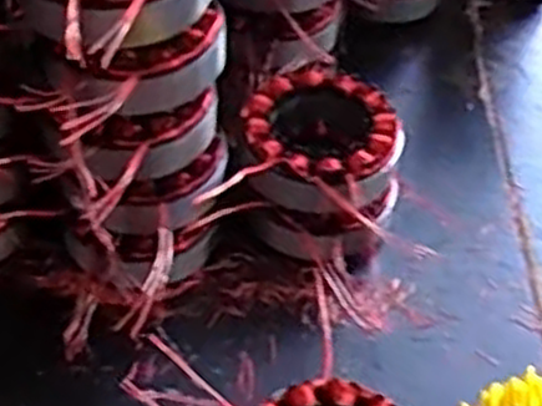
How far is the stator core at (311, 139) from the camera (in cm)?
52.8
